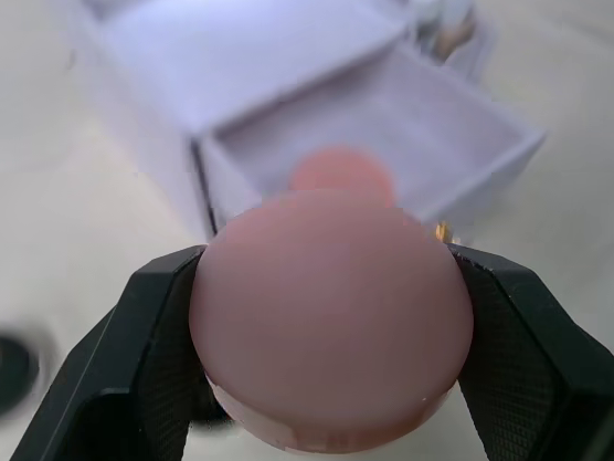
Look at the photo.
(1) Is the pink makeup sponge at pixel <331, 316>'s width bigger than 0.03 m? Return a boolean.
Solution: True
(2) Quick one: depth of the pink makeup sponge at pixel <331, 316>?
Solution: The pink makeup sponge at pixel <331, 316> sits about 79 mm away.
